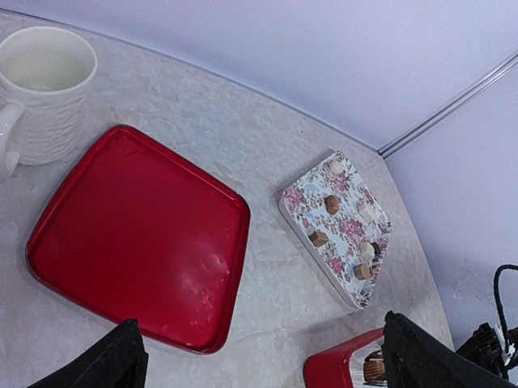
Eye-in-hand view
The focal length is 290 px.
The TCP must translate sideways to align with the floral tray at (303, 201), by 66 millimeters right.
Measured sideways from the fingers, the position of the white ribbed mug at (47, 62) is 196 millimeters left.
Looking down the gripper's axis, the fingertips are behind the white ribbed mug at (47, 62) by 165 millimeters.
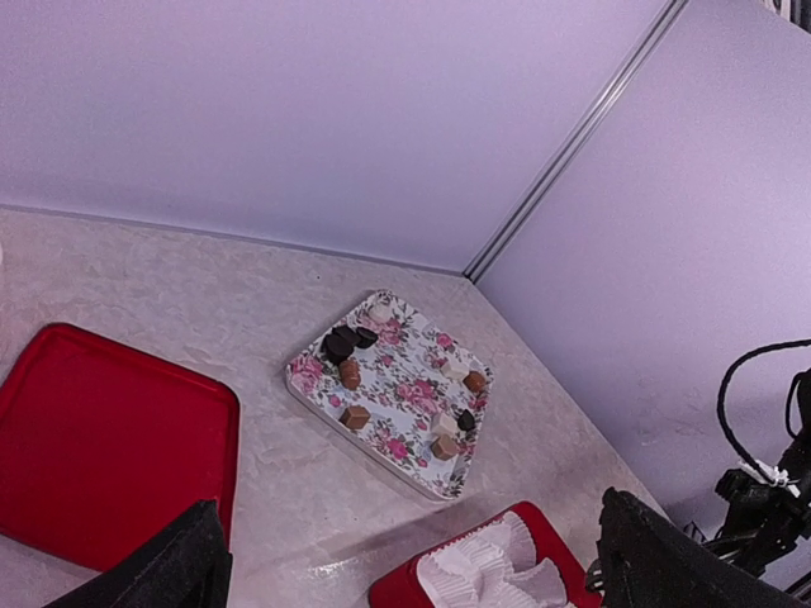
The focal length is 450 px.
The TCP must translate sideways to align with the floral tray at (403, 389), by 3 millimeters left.
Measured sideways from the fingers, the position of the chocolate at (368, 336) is 45 millimeters left.
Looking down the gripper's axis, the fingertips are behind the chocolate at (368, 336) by 401 millimeters.
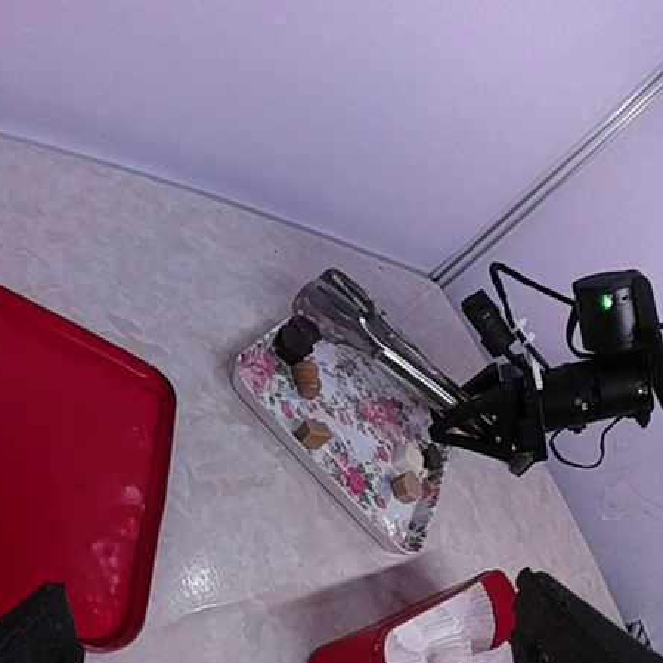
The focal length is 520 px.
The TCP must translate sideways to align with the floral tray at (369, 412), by 78 millimeters right.
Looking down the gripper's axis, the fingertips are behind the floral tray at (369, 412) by 353 millimeters.
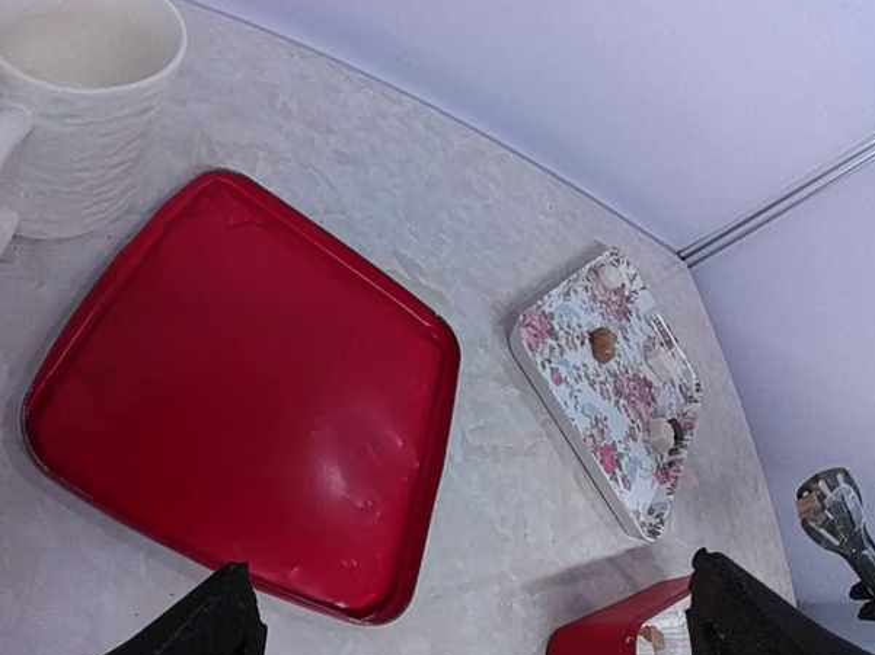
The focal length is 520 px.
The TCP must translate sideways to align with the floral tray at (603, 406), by 116 millimeters right.
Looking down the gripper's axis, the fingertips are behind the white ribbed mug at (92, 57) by 150 millimeters.
